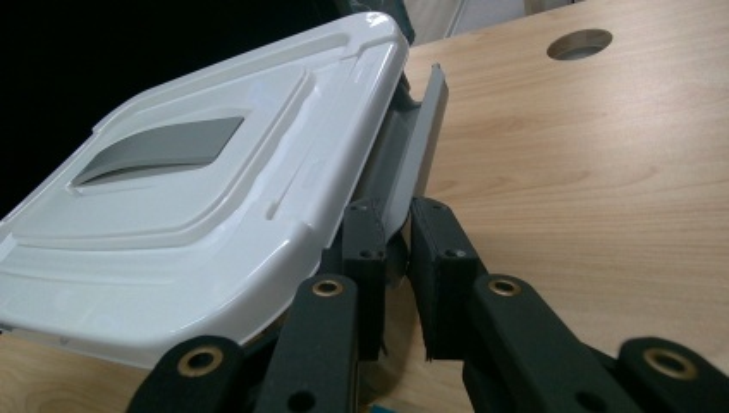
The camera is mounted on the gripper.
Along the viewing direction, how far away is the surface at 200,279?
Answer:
Around 9.4 centimetres.
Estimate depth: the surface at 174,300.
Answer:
The camera is 9.3 centimetres from the surface at 174,300.
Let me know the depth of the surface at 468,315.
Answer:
About 7.5 centimetres from the camera.
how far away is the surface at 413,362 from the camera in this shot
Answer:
Maybe 19.4 centimetres.
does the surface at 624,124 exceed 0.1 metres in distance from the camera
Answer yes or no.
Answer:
yes
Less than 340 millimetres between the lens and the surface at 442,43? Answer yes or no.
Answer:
no
